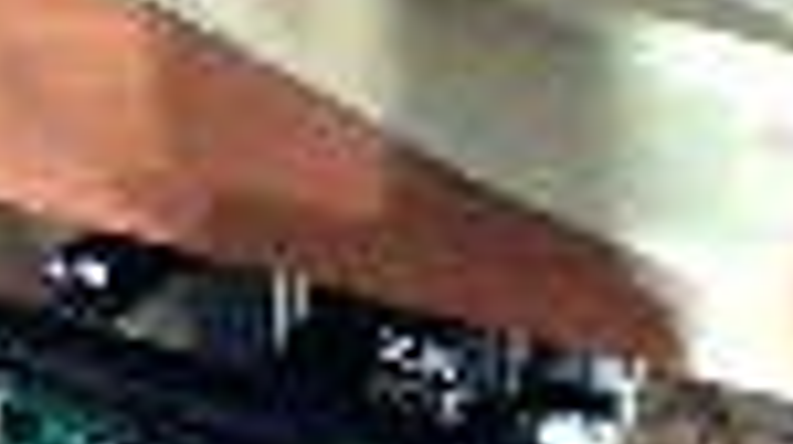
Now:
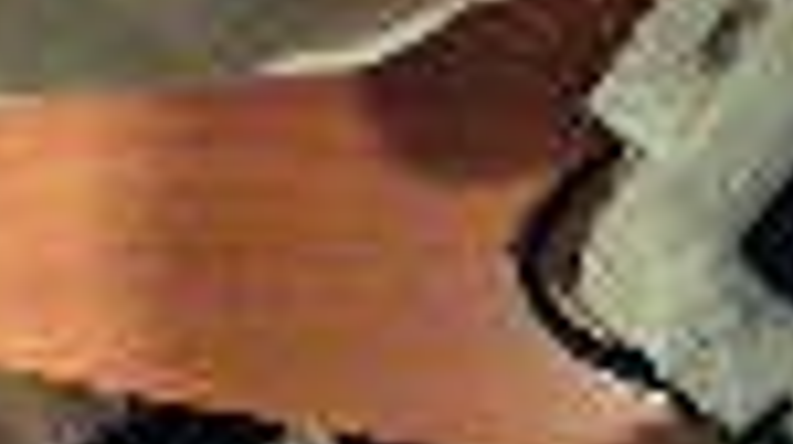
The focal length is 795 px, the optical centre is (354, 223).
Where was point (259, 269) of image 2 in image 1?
[193, 121]
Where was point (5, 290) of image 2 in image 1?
out of view
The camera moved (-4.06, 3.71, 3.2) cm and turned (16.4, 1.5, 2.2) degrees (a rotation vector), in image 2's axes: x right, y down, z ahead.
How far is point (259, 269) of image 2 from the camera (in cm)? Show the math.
In image 1: (193, 121)
Lens distortion: small
Corrected for the turn = (193, 121) rotated by (-16.4, -1.5, -2.2) degrees = (171, 357)
Parallax in x = 171 - 259 = -88 px
Pixels from centre = 171 - 354 = -183 px
Depth = (focal length × move right - pixels from centre × move ahead) / parallax = (795 × (-4.06) - (-183) × 3.2) / (-88) = (-3227.7 - (-585.6)) / (-88) = -2642.1 / (-88) = 30.0 cm
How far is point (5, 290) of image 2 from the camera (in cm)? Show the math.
In image 1: out of view, so can't triangulate
Depth by eye ≈ 34.1 cm
